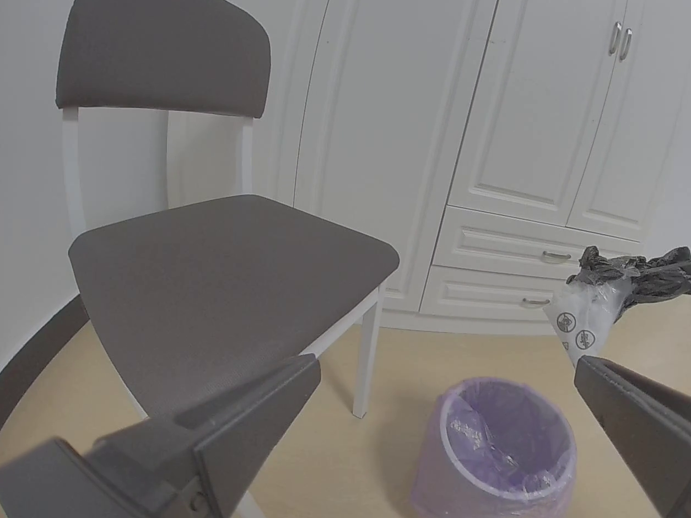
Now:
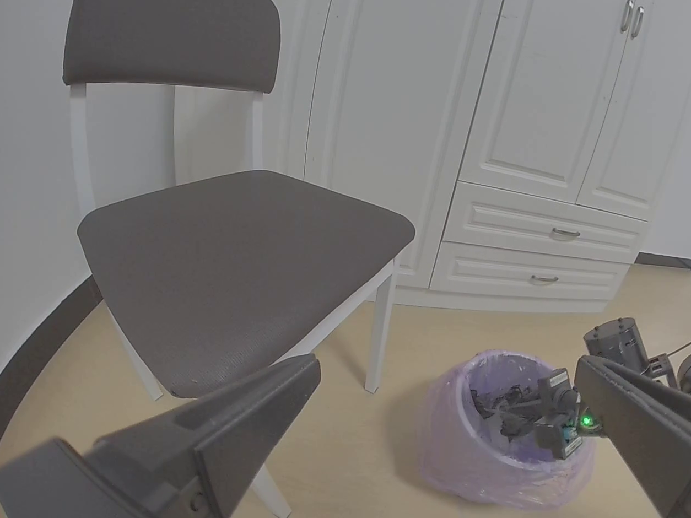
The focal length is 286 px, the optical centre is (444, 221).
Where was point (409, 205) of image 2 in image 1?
[398, 231]
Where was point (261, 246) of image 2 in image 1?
[244, 276]
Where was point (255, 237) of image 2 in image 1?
[239, 266]
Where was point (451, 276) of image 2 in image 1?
[441, 300]
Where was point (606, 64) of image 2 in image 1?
[594, 87]
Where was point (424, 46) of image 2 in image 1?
[413, 71]
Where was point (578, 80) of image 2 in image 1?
[567, 103]
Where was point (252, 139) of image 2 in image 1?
[242, 163]
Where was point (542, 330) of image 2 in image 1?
[534, 353]
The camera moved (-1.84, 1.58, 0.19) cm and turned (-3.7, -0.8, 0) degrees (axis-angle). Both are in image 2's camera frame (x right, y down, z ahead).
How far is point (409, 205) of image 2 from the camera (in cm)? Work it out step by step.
In image 1: (398, 231)
Lens distortion: small
Without the rotation = (398, 231) rotated by (3.7, 0.8, 0) degrees = (402, 213)
Shift in y = 213 - 205 = 8 px, too small to triangulate
Estimated depth: about 77.7 cm
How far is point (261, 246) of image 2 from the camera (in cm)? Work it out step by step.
In image 1: (244, 276)
Lens distortion: too large to triangulate
Estimated depth: about 28.0 cm
